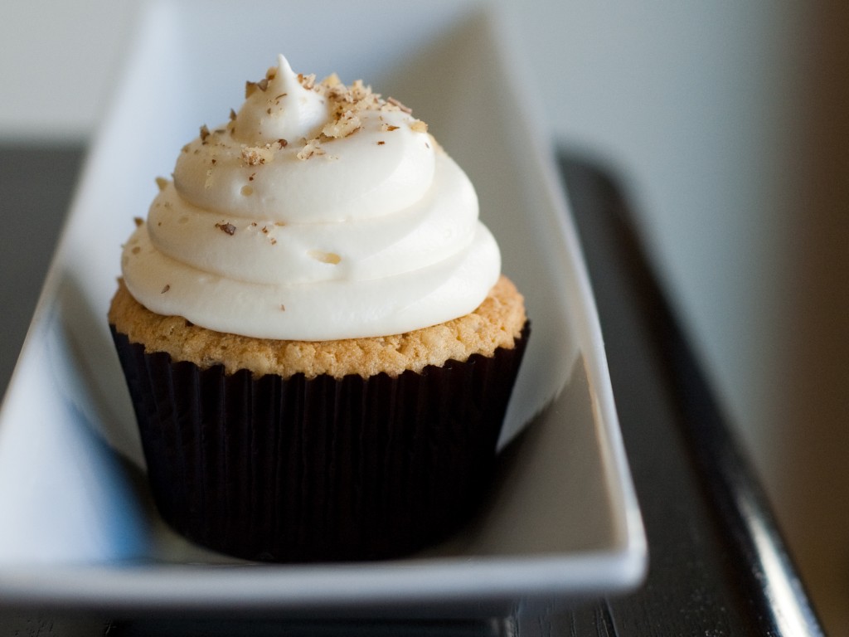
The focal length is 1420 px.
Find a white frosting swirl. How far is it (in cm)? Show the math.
Pixel: (313, 221)
Opposite edges: (135, 232), (476, 216)
Apparent size = sqrt((476 - 135)^2 + (232 - 216)^2) = 341 px
True size ≈ 5.6 cm
Distance = focal length * true size / apparent size = 1420 * 5.6 / 341 = 23.3 cm
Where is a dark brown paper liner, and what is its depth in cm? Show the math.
Pixel: (319, 454)
Opposite edges: (146, 454), (492, 454)
Apparent size = 492 - 146 = 346 px
True size ≈ 5.8 cm
Distance = focal length * true size / apparent size = 1420 * 5.8 / 346 = 23.8 cm
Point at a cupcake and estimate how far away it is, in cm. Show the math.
Pixel: (316, 331)
Opposite edges: (306, 76), (326, 559)
Apparent size = sqrt((326 - 306)^2 + (559 - 76)^2) = 483 px
True size ≈ 8.0 cm
Distance = focal length * true size / apparent size = 1420 * 8.0 / 483 = 23.5 cm
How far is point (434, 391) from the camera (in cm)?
23.4
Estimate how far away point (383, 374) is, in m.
0.23
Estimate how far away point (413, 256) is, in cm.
23.3
